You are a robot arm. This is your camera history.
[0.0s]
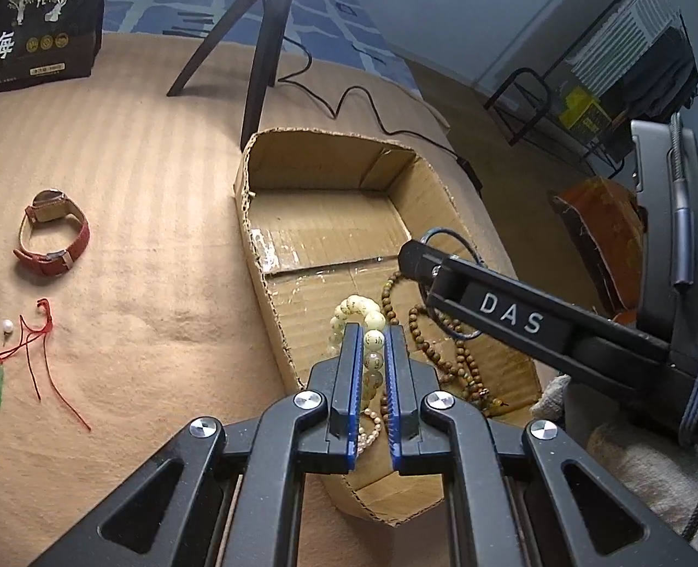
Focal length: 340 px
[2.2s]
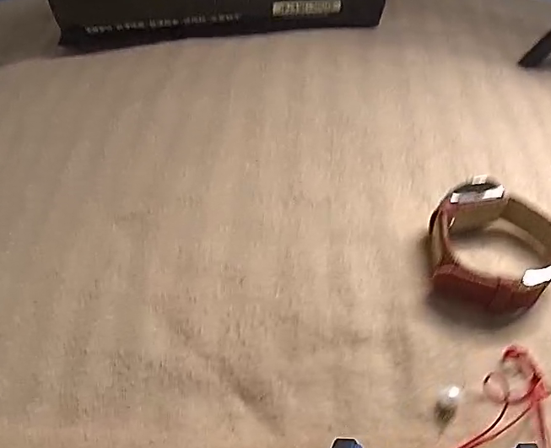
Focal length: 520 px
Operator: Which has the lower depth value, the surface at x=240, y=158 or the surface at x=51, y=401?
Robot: the surface at x=51, y=401
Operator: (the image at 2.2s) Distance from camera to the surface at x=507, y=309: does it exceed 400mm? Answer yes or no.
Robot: no
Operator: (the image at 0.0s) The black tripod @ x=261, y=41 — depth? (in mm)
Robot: It's 225mm away.
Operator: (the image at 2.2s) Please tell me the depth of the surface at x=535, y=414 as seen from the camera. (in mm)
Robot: About 164mm.
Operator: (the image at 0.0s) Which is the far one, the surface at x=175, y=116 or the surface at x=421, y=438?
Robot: The surface at x=175, y=116 is deeper.
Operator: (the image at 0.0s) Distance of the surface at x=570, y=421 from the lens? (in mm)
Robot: That's 101mm.
